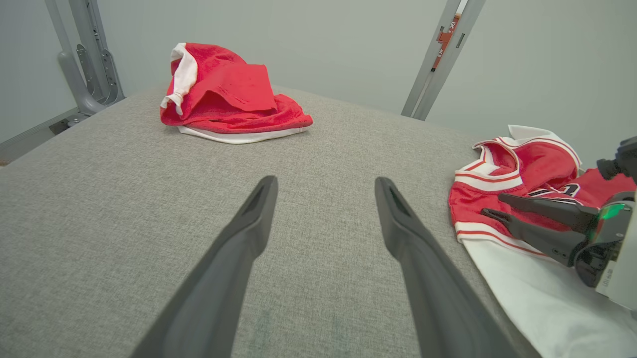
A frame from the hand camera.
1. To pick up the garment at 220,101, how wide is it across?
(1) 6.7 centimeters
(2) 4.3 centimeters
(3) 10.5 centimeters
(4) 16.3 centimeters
4
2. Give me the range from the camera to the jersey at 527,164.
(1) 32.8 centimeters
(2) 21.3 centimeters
1
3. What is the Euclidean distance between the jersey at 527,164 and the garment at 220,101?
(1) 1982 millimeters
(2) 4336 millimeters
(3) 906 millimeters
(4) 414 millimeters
4
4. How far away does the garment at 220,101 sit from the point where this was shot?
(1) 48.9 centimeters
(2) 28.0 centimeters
2
